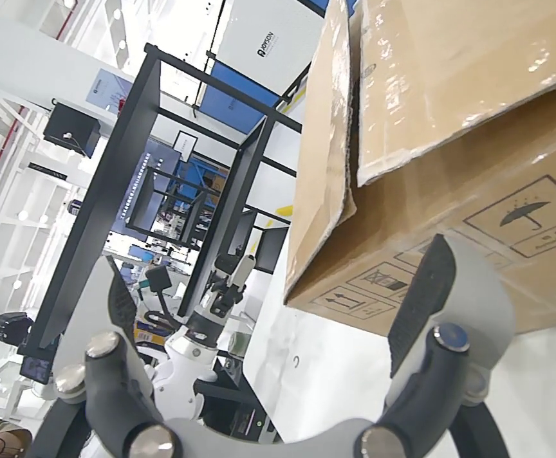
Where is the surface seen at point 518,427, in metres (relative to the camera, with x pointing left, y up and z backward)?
(-0.167, -0.140, -0.207)

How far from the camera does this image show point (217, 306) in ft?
1.559

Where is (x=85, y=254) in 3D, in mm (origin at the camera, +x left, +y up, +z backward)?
(495, -75, -787)

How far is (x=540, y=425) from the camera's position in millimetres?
197

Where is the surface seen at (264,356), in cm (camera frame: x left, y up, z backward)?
(3.2, -25.3, -59.7)

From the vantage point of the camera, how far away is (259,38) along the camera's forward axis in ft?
10.530

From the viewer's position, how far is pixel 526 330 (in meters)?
0.227

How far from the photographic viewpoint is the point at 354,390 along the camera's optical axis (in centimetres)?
36.0

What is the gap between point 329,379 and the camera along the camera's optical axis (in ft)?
1.335

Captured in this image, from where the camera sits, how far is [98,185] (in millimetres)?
705

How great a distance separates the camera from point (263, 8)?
2.815 m

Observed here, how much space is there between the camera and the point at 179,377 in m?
0.426
